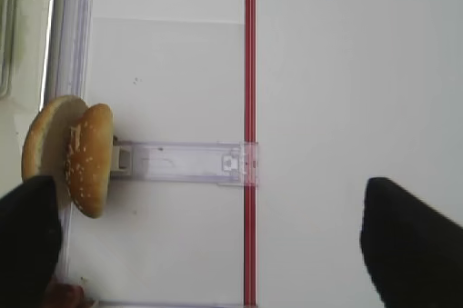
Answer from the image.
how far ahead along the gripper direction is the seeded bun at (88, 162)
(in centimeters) About 18.1 centimeters
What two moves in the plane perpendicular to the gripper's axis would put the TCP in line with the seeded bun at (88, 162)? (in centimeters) Left: 8.8 centimeters / down: 9.3 centimeters
